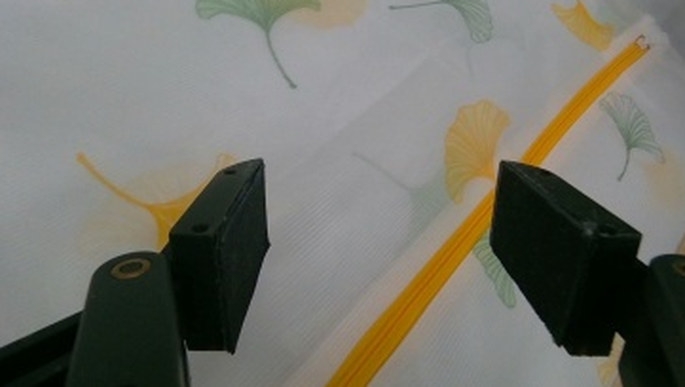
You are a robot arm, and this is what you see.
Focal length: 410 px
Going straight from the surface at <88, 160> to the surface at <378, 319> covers one hundred nineteen millimetres.
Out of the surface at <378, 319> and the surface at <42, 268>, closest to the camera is the surface at <42, 268>.
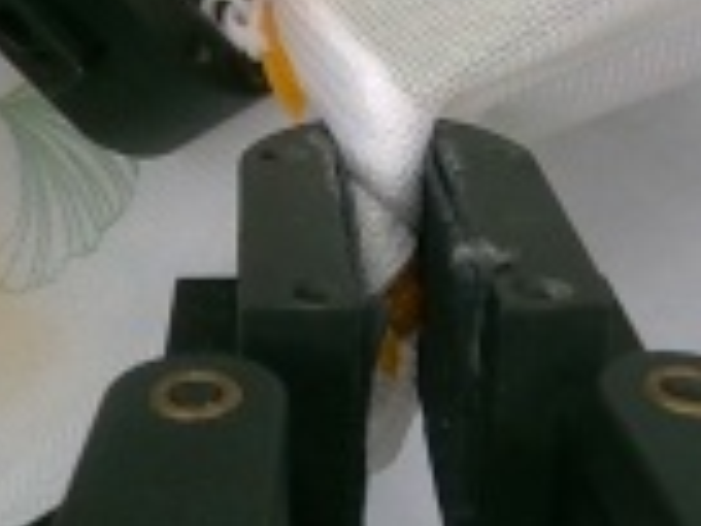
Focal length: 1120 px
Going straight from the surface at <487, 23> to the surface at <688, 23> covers thirty-four millimetres.
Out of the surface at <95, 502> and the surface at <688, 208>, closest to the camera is the surface at <95, 502>.
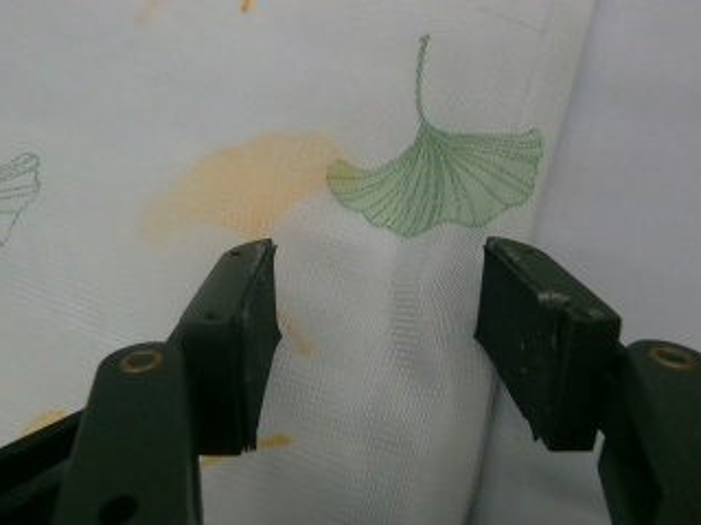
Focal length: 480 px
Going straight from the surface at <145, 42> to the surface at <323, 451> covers one hundred thirty-six millimetres.
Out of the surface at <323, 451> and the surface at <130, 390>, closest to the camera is the surface at <130, 390>.
